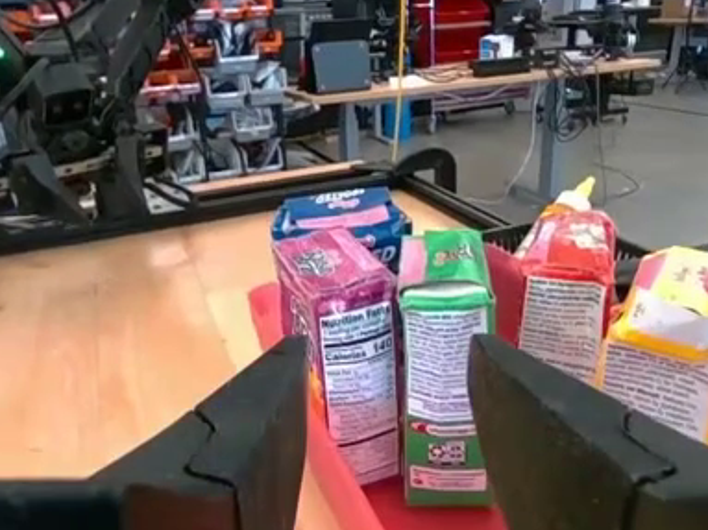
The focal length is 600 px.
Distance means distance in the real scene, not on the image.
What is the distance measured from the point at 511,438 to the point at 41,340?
448 millimetres

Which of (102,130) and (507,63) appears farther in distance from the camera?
(507,63)

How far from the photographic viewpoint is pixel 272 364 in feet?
0.297

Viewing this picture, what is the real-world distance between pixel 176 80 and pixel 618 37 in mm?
1832

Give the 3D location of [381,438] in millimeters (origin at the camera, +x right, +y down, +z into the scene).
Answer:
(13, 84, 291)

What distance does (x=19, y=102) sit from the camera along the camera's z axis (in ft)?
1.706

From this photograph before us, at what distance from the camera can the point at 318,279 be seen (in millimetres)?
265

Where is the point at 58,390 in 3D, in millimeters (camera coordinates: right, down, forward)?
(-196, 83, 387)

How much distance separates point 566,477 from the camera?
0.072m

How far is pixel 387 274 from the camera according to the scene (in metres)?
0.265

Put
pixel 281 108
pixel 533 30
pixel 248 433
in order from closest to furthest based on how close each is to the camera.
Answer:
pixel 248 433 → pixel 281 108 → pixel 533 30

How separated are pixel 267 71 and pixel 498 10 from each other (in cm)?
191.0

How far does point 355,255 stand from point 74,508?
0.244m

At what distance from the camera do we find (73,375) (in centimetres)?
40.2

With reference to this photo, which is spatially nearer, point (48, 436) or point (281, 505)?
point (281, 505)

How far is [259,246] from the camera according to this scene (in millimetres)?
614

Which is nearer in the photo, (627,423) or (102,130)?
(627,423)

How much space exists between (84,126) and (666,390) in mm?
521

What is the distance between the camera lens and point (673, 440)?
0.068m

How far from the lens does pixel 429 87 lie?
2.022 m

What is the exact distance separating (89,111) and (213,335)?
0.872 ft

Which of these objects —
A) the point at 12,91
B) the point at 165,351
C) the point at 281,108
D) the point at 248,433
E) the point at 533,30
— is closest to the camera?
the point at 248,433

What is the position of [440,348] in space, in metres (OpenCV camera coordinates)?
(0.035, 0.034, 0.248)
